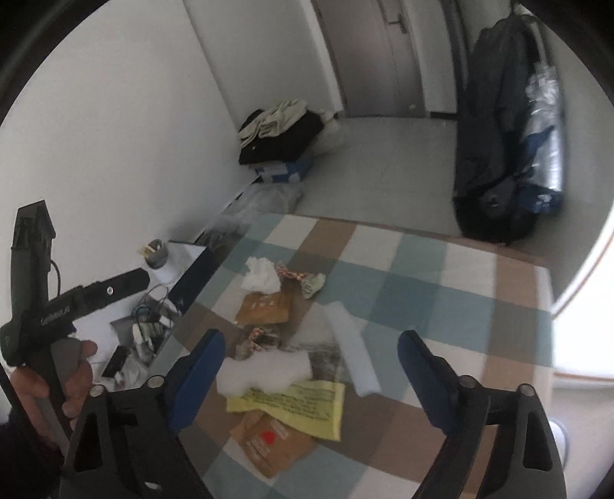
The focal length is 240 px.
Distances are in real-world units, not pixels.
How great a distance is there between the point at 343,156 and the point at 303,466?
1601 mm

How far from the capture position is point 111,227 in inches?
27.72

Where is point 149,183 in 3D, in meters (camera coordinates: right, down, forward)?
(-0.726, -0.367, 0.817)

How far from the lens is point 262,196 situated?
1.062m

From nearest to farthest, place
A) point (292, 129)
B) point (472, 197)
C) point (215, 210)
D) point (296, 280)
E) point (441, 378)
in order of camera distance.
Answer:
point (441, 378) < point (296, 280) < point (472, 197) < point (292, 129) < point (215, 210)

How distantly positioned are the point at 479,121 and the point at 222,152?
48.28 inches

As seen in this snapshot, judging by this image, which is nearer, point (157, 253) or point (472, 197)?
point (472, 197)

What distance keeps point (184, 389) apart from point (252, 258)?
23.0cm

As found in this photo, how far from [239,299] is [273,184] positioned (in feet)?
3.225

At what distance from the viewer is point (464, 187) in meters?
0.336

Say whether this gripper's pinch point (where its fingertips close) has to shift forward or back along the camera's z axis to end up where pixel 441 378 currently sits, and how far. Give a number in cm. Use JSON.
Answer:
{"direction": "back", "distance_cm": 6.2}

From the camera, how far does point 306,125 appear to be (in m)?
1.114

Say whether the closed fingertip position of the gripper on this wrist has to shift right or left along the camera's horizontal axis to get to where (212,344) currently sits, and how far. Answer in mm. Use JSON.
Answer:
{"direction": "left", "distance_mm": 44}

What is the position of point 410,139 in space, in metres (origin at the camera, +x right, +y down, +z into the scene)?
(0.709, -0.922, 1.441)

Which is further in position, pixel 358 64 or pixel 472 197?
pixel 358 64

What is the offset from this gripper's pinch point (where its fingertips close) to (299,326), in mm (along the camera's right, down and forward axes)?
(-15, 27, 113)

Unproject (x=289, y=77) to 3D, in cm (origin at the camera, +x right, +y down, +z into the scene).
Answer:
(-18.4, -145.8, 139.2)

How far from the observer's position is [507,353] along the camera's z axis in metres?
0.153

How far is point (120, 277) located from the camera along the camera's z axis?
5.32 inches

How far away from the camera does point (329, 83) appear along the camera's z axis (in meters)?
1.844

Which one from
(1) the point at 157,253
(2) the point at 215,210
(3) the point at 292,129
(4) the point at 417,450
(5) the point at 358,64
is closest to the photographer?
(4) the point at 417,450

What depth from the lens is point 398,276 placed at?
0.248 metres

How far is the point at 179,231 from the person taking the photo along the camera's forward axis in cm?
101.6

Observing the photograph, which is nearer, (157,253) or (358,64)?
(157,253)

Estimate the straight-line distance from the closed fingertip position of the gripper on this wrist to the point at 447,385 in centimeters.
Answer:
7.9

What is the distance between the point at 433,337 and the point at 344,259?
0.457ft

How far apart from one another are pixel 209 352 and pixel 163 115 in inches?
46.44
